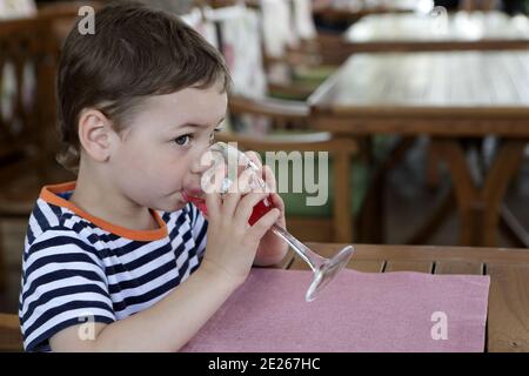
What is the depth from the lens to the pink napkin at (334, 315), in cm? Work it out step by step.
Edge pixels: (218, 310), (487, 311)
Physical span across the view ~ 32.4 cm
Apparent span = sqrt((487 - 218)**2 + (311 - 310)**2) = 269 px
Focal length ~ 770 px
Depth = focal length * physical span / apparent span = 770 * 32.4 / 269 = 92.7 cm
